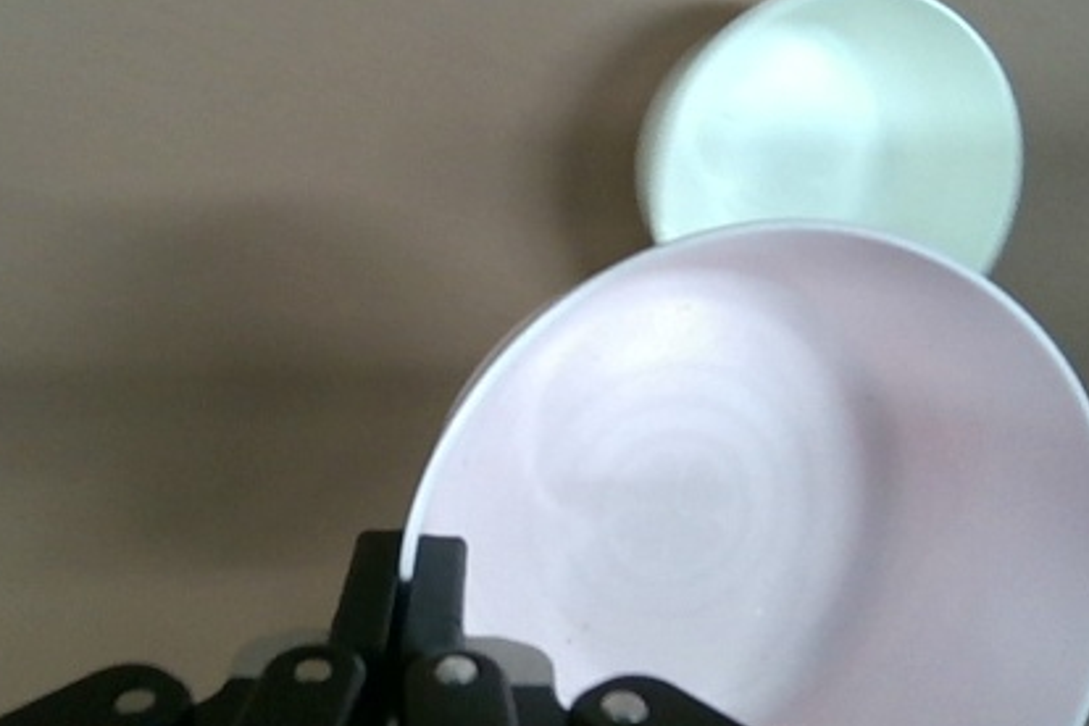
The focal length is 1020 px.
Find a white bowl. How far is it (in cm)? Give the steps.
Location: (835, 130)
Endpoints: (657, 99), (1021, 134)
Span in pixels = sqrt((1021 - 657)**2 + (134 - 99)**2) = 366 px
Actual span ~ 11.8 cm
Distance from the camera = focal length * actual span / span in pixels = 1020 * 11.8 / 366 = 32.9 cm
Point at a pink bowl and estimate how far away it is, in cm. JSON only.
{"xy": [782, 516], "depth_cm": 19.6}
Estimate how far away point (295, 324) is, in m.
0.323
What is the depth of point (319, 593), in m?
0.345
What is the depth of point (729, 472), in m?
0.194
